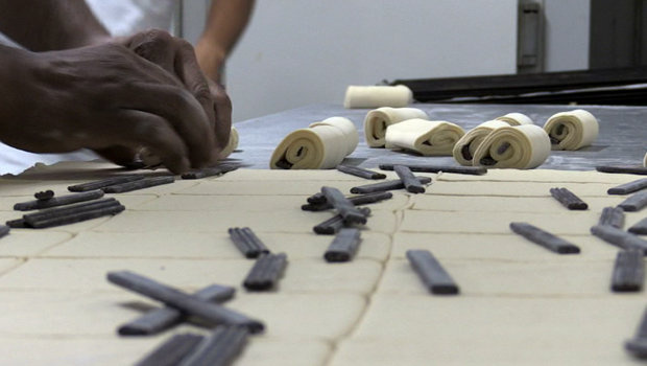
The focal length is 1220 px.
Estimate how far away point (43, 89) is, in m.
0.751
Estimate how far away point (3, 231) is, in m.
0.638
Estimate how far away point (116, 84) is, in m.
0.773
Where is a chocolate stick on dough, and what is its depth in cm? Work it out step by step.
Position in the image: (183, 300)
Endpoints: (108, 275), (262, 329)
Size in the image = √((262 − 108)² + (329 − 275)²) = 163 px
True size ≈ 7.0 cm
Distance from the camera = focal length × true size ÷ size in the image = 1220 × 7.0 ÷ 163 = 52.4 cm
